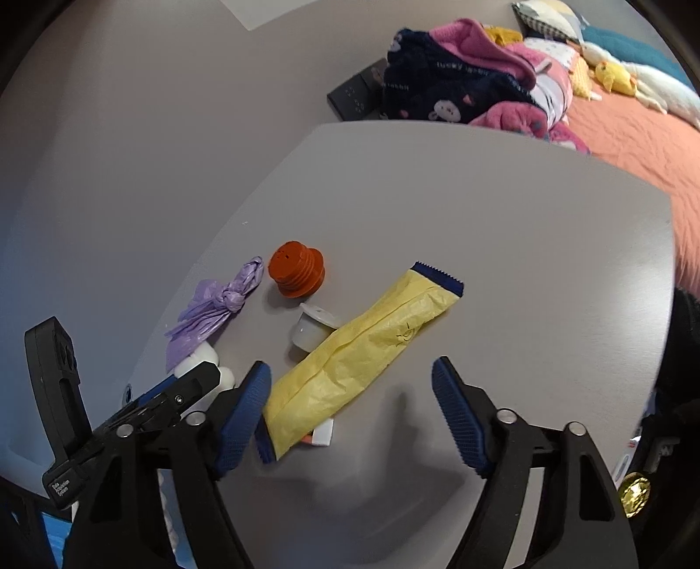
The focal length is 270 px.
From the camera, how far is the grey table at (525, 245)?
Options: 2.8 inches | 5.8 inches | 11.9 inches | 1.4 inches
5.8 inches
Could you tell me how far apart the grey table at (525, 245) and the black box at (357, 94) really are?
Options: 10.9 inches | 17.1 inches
17.1 inches
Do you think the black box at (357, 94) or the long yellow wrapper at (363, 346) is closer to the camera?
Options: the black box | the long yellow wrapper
the long yellow wrapper
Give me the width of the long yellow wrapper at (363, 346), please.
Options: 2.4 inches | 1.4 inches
1.4 inches
